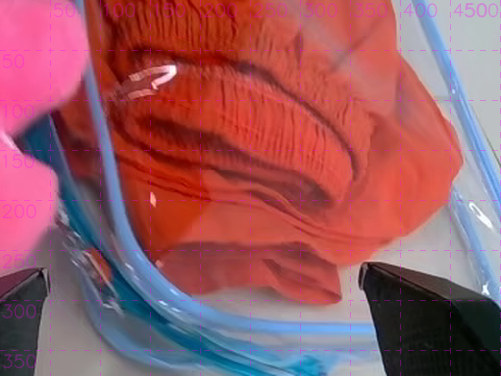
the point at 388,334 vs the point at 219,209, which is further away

The point at 219,209 is more distant.

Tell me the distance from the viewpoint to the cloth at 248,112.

Roughly 0.179 m.

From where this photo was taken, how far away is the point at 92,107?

0.151 m or so.

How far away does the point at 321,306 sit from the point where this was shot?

About 0.186 m from the camera.

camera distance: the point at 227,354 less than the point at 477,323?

no

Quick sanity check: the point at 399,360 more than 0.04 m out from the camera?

yes

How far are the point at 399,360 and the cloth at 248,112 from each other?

I'd say 0.105 m.

